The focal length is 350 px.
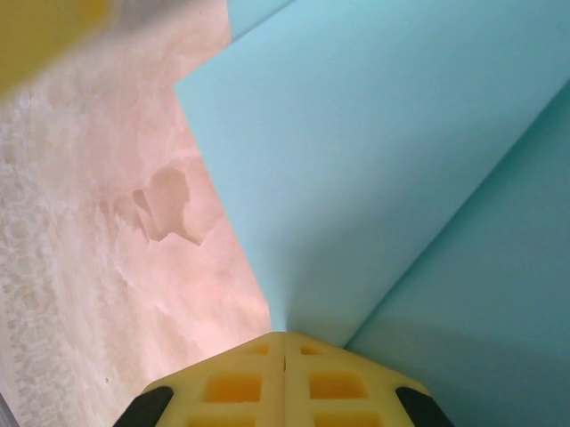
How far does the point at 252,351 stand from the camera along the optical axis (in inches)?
3.09

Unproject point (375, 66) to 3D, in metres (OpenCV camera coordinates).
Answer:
(0.018, -0.030, 0.070)

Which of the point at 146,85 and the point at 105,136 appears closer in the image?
the point at 146,85

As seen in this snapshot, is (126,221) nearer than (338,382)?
No

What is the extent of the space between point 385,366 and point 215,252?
62mm

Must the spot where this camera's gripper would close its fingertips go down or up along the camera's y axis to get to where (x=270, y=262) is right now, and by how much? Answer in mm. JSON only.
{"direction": "up", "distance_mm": 23}

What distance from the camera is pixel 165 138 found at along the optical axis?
0.12 m

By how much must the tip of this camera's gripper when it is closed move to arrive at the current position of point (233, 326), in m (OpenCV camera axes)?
(-0.017, -0.001, 0.018)

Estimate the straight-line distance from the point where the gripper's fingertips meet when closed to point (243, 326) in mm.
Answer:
20

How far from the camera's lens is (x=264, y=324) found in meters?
0.10

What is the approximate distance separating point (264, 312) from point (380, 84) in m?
0.07

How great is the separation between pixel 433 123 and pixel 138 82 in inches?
4.29

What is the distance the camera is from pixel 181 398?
0.06 metres

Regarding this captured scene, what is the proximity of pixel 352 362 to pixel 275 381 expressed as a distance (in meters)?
0.02

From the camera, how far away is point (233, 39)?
0.09 metres

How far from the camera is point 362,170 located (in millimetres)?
74

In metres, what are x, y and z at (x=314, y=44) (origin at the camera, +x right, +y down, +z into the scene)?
(0.007, -0.038, 0.078)

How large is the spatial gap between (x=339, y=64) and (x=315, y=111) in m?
0.01

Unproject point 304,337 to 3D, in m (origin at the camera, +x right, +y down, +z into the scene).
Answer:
(0.005, 0.029, 0.085)

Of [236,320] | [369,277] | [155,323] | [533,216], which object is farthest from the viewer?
[155,323]

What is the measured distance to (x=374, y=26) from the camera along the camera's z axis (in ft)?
0.23

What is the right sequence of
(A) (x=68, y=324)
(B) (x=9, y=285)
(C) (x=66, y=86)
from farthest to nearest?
(B) (x=9, y=285) > (A) (x=68, y=324) > (C) (x=66, y=86)

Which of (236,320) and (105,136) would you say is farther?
(105,136)

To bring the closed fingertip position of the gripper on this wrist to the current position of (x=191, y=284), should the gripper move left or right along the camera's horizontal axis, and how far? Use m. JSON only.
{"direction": "left", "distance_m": 0.034}

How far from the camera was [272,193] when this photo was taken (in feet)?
0.30

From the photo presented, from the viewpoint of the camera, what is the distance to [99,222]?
0.17m

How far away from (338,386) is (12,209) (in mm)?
321
